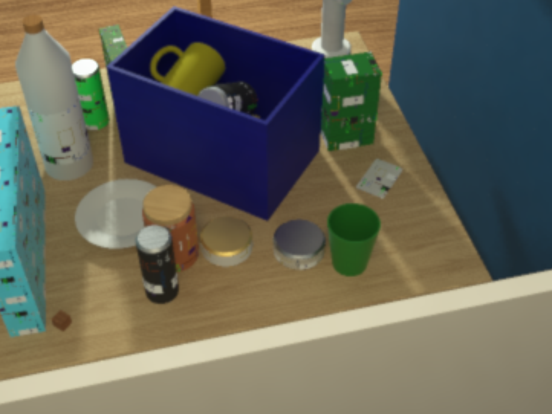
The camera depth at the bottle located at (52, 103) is 1.30 m.
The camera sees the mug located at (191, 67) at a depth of 1.36 m.
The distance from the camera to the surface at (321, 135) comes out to 1.51 m.
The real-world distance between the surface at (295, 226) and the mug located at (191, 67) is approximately 0.33 m.
